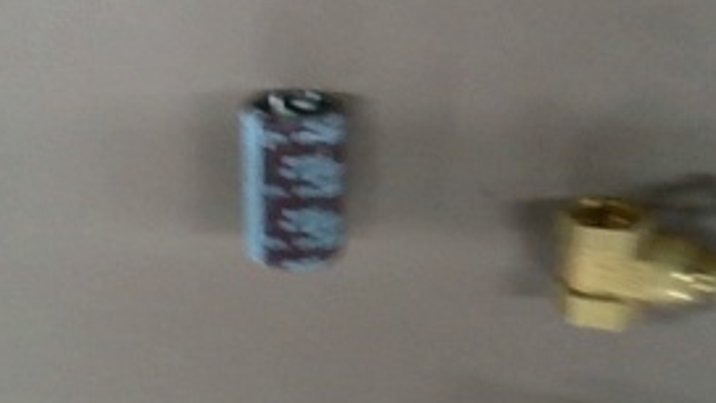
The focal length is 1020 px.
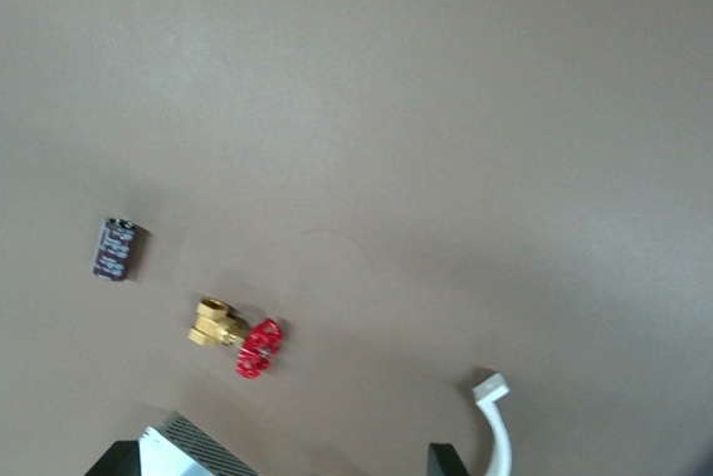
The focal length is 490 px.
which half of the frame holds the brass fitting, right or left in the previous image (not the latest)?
Right
